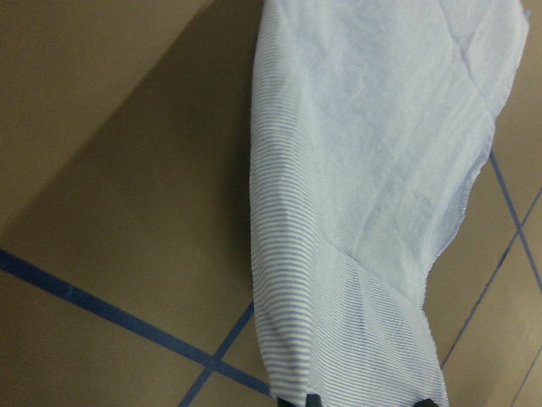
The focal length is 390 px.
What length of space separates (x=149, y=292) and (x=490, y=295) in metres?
0.580

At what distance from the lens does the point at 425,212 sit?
435 millimetres

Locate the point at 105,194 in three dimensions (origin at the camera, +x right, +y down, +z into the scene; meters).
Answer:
(-0.105, -0.007, 0.249)

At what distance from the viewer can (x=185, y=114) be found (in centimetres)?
26.7

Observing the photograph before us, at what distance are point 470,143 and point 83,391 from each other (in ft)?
1.530

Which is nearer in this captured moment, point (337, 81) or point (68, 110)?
point (68, 110)

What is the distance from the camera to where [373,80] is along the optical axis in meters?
0.345

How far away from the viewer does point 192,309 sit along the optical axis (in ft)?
0.989

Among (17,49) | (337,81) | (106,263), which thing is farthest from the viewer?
(337,81)

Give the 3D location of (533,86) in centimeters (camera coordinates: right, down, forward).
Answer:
(37.5, -17.1, 56.0)

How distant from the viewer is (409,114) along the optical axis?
38.7 centimetres

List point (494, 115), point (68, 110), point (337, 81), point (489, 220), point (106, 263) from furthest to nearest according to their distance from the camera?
point (489, 220), point (494, 115), point (337, 81), point (106, 263), point (68, 110)

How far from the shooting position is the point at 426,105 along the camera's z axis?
40.3cm

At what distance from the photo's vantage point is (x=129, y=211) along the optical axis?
0.259 meters

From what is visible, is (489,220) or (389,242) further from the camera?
(489,220)

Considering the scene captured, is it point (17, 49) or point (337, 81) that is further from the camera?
point (337, 81)

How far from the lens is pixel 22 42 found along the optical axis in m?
0.210

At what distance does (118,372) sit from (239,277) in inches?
4.32

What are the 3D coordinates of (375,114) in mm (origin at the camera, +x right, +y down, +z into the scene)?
(95, -83, 357)

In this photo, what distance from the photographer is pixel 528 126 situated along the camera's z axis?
1.904 ft

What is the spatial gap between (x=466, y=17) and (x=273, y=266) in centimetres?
37.1

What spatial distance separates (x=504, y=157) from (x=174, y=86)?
49.2cm

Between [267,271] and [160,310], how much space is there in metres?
0.113
